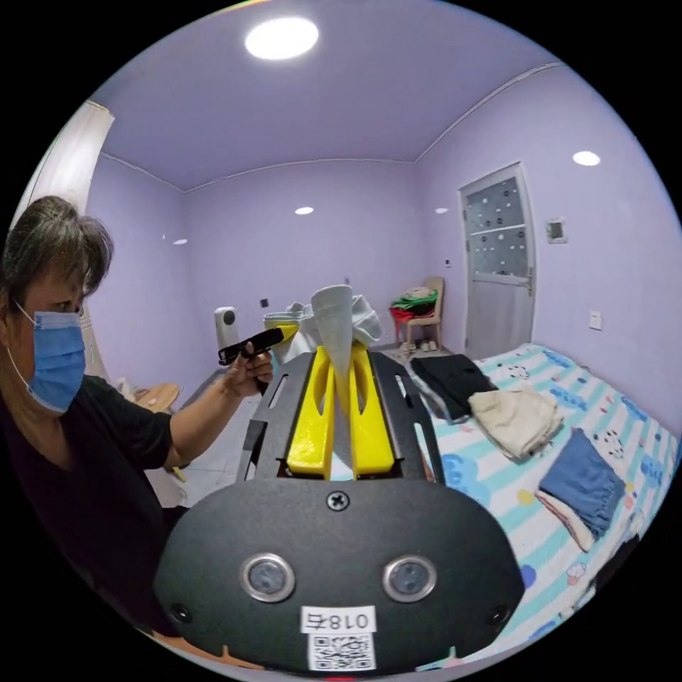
Given 3 feet, is the point at (x=506, y=285) nearer the camera than that?

no

Depth to the point at (x=398, y=175), please.

6.9 feet

What's the distance from my viewpoint to the point at (x=310, y=203)?

7.0 feet

The point at (x=400, y=251) is how far from the camera?

8.0 feet

Estimate the camera's range to the point at (x=393, y=206).

7.4 feet

Along the viewing direction, how far away is the point at (x=244, y=201)?

6.6 feet

So how far is the point at (x=244, y=201) from the point at (x=398, y=175)?

6.9 feet

